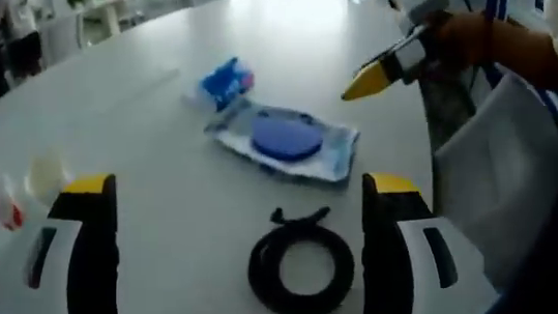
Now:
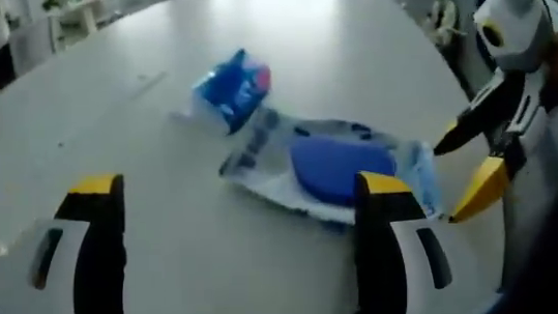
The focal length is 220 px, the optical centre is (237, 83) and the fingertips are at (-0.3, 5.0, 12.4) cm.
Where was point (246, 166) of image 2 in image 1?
[222, 128]
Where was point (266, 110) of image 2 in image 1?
[242, 98]
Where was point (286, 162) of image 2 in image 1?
[248, 129]
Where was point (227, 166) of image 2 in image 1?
[209, 128]
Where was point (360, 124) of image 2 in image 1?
[308, 115]
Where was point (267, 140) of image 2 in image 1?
[237, 115]
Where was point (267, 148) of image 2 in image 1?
[236, 120]
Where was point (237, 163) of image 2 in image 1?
[216, 127]
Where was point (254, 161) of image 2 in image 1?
[227, 126]
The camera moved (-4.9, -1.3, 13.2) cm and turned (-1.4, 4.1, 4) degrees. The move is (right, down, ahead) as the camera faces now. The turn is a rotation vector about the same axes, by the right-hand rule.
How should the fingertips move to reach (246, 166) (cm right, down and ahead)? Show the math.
Same point in image 1: (222, 128)
Lens distortion: small
Without the rotation = (222, 128) rotated by (1.4, -4.1, -4) degrees = (209, 124)
Shift in y = 124 - 166 = -42 px
Pixels from centre = 124 - 83 = 41 px
Depth = (focal length * move down - pixels from centre * move ahead) / shift = (220 * (-1.3) - 41 * 13.2) / (-42) = (-286 - 541.2) / (-42) = -827.2 / (-42) = 19.7 cm
Right of the camera: about 0.9 cm
Down from the camera: about 7.8 cm
From the fingertips = (right, down, depth) - fingertips = (0.9, 7.8, 19.7) - (-0.3, 5.0, 12.4) = (1.2, 2.8, 7.3) cm
Between the fingers? no
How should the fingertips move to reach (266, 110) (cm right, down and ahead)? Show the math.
Same point in image 1: (242, 98)
Lens distortion: small
Without the rotation = (242, 98) rotated by (1.4, -4.1, -4) degrees = (227, 93)
Shift in x = 227 - 266 = -39 px
Pixels from centre = 227 - 237 = -10 px
Depth = (focal length * move right - pixels from centre * move ahead) / shift = (220 * (-4.9) - (-10) * 13.2) / (-39) = (-1078 - (-132)) / (-39) = -946 / (-39) = 24.3 cm
Right of the camera = (x - centre x) * depth / focal length = (266 - 237) * 24.3 / 220 = 3.2 cm
Down from the camera = (y - centre y) * depth / focal length = (110 - 83) * 24.3 / 220 = 3.0 cm
From the fingertips = (right, down, depth) - fingertips = (3.2, 3.0, 24.3) - (-0.3, 5.0, 12.4) = (3.5, -2.0, 11.9) cm
Between the fingers? no
